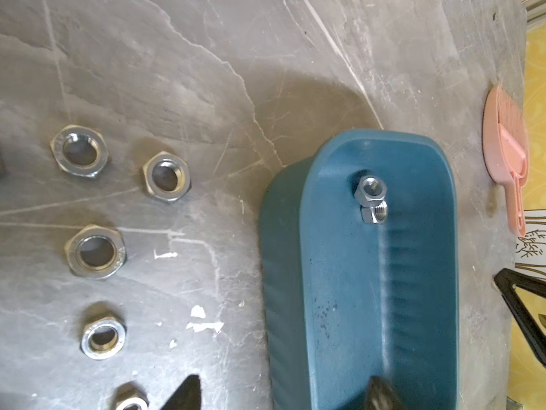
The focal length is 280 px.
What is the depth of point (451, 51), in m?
0.347
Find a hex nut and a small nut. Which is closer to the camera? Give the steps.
Hex nut: at (74, 137), depth ≈ 13.0 cm
Small nut: at (165, 170), depth ≈ 15.9 cm
Depths: 13.0 < 15.9
Closer: hex nut
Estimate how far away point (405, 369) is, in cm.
26.2
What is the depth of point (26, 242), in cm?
12.6
